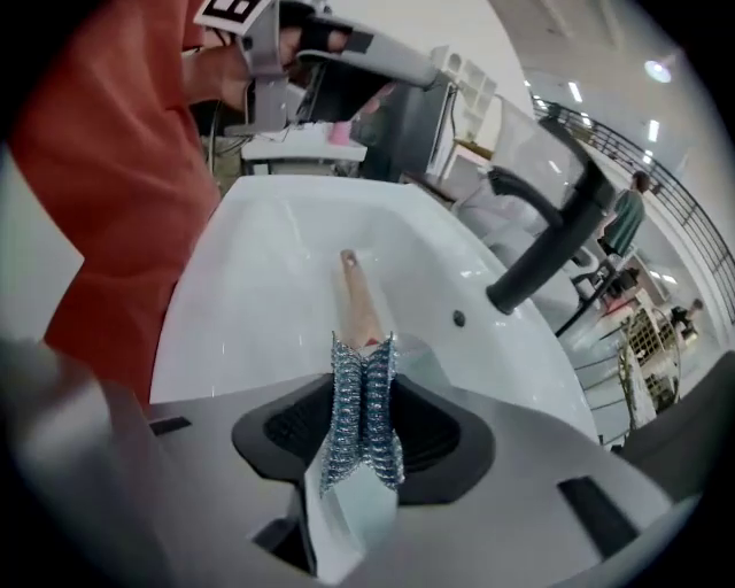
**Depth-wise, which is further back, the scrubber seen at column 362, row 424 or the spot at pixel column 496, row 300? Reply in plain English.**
The spot at pixel column 496, row 300, it's more distant.

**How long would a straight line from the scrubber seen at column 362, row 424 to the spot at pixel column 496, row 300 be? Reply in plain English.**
Estimated: 19.3 cm.

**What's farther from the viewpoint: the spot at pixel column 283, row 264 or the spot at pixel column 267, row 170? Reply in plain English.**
The spot at pixel column 267, row 170 is more distant.

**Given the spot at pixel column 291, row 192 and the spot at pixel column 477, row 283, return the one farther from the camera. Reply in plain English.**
The spot at pixel column 291, row 192.

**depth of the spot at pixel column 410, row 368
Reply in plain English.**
I'd estimate 21.8 cm.

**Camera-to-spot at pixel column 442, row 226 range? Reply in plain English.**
About 27.2 cm.

